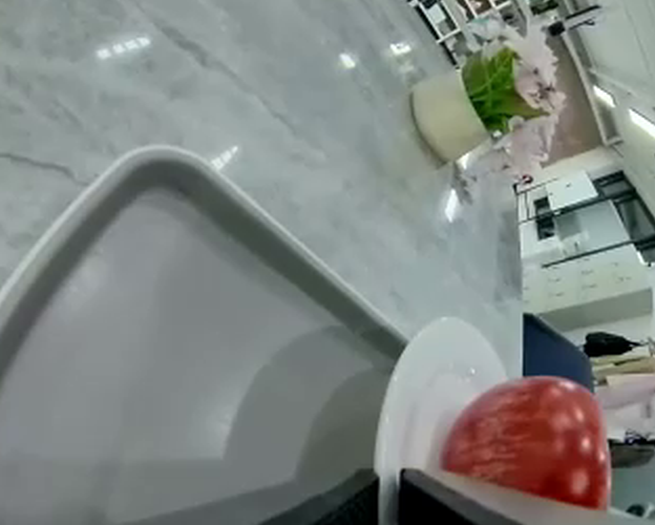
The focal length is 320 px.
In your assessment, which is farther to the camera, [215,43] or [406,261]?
[406,261]

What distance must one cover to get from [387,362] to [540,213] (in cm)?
600.1

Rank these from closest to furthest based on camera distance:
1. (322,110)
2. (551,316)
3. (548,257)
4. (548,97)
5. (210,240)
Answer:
(210,240)
(322,110)
(548,97)
(551,316)
(548,257)

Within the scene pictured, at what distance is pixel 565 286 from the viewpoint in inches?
130.01

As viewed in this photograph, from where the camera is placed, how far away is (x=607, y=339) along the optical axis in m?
2.33

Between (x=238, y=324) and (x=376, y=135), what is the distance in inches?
10.08

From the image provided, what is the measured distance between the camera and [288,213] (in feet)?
0.66

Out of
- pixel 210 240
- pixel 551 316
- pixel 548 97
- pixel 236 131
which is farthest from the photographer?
pixel 551 316

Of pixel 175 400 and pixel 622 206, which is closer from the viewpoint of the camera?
pixel 175 400

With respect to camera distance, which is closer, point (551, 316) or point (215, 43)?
point (215, 43)

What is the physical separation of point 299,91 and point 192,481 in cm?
26.9

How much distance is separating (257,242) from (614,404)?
140.96 inches

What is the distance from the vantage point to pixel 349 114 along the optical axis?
0.30 meters

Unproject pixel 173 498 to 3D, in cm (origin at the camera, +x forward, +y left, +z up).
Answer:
(9.3, 6.0, -8.2)

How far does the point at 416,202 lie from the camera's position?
335 millimetres

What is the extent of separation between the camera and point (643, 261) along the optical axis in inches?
126.89

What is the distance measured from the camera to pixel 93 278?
10.5cm

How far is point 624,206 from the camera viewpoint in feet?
13.51

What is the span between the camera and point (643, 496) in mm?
1562

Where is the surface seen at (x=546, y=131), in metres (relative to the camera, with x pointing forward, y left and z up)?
(0.355, -0.279, 0.187)

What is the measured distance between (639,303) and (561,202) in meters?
2.64

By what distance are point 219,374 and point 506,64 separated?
436 millimetres

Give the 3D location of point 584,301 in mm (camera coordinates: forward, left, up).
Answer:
(2944, -2963, -354)
